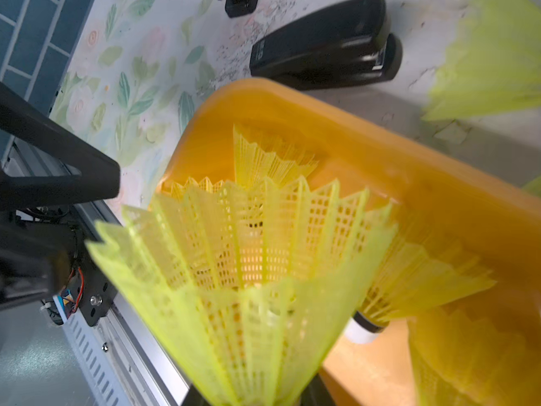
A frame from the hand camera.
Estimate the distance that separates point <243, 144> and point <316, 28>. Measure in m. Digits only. 0.084
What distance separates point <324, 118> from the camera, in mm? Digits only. 153
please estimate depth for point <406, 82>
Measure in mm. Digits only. 202
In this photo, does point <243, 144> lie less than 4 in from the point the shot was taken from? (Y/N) N
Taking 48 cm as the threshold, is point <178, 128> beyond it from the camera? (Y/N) N
